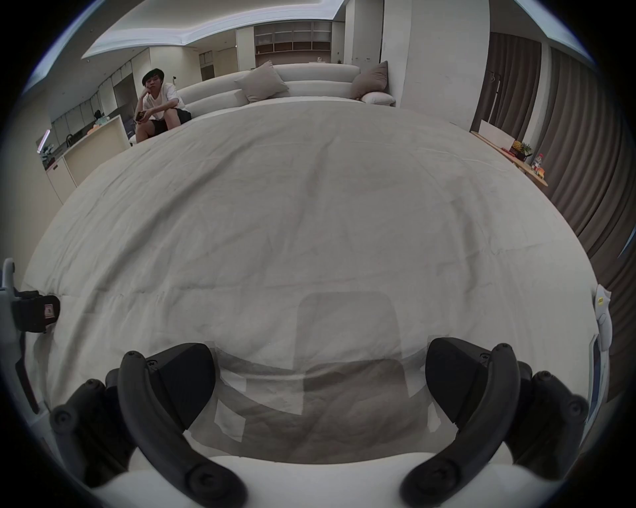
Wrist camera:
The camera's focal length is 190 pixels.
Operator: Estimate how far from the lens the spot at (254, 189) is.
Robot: 159 millimeters
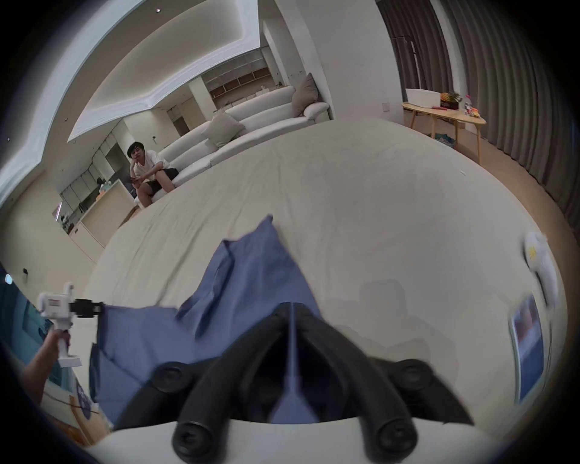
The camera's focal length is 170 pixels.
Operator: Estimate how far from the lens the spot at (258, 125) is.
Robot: 1804 millimeters
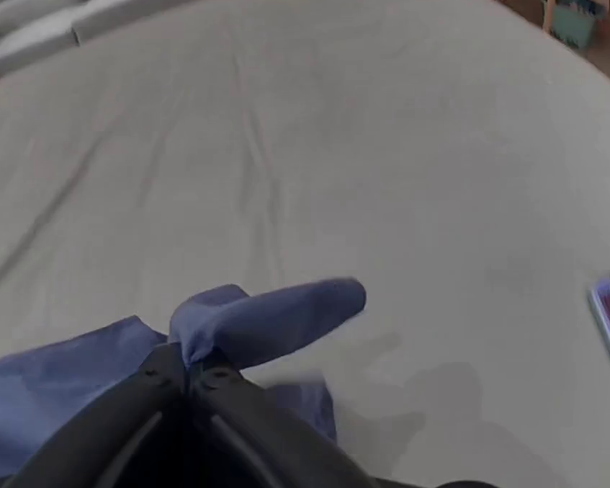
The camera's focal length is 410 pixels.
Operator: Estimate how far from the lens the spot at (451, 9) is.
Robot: 636 millimeters
